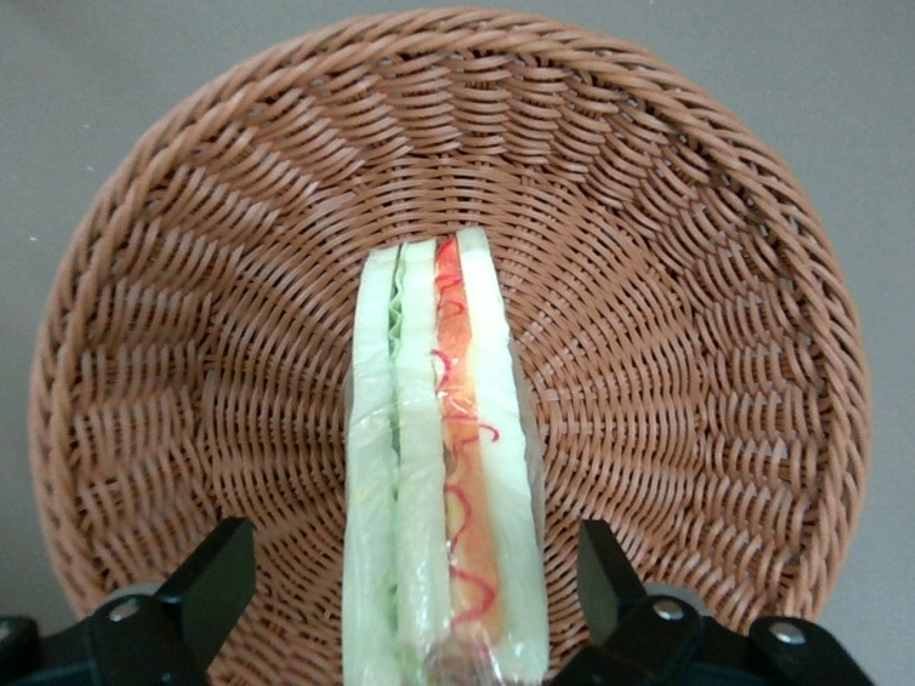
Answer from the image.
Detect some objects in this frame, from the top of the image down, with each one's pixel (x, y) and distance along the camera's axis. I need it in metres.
- brown wicker basket: [682, 313]; 0.235 m
- wrapped sandwich: [443, 580]; 0.129 m

